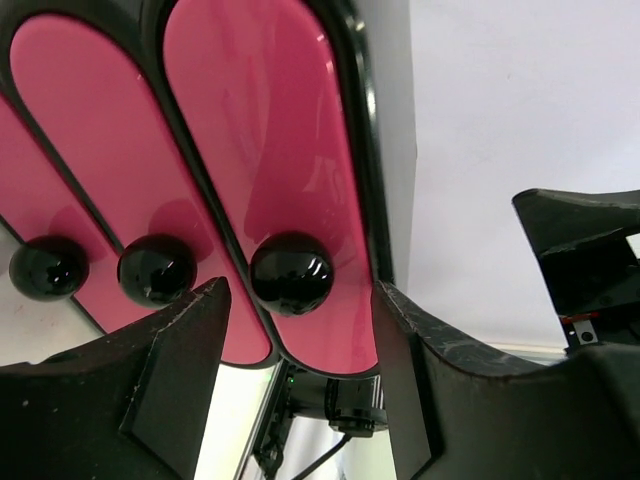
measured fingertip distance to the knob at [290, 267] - 0.02 meters
